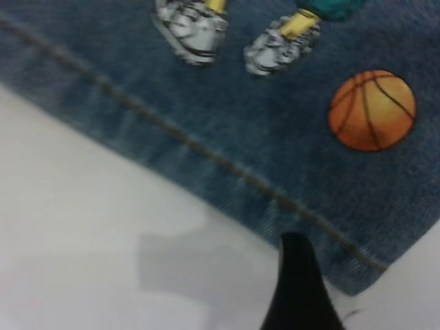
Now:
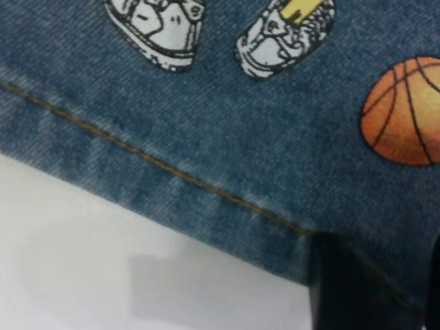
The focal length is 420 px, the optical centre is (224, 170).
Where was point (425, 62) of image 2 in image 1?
[378, 73]
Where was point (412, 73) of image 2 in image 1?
[368, 80]
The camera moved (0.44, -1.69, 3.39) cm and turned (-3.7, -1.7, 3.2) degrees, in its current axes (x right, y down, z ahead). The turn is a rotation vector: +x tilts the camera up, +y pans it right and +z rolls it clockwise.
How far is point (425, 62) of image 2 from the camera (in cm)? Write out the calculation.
Match in image 1: (378, 73)
Lens distortion: small
Corrected for the turn = (378, 73) rotated by (3.7, 1.7, -3.2) degrees = (389, 34)
Disparity in x = 389 - 425 = -36 px
Pixels from centre = 389 - 224 = 165 px
Depth = (focal length * move right - pixels from centre * move ahead) / disparity = (420 * 0.44 - 165 * 3.39) / (-36) = (184.8 - 559.35) / (-36) = -374.55 / (-36) = 10.4 cm
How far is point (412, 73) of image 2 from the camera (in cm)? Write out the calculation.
Match in image 1: (368, 80)
Lens distortion: small
Corrected for the turn = (368, 80) rotated by (3.7, 1.7, -3.2) degrees = (378, 42)
Disparity in x = 378 - 412 = -34 px
Pixels from centre = 378 - 224 = 154 px
Depth = (focal length * move right - pixels from centre * move ahead) / disparity = (420 * 0.44 - 154 * 3.39) / (-34) = (184.8 - 522.06) / (-34) = -337.26 / (-34) = 9.9 cm
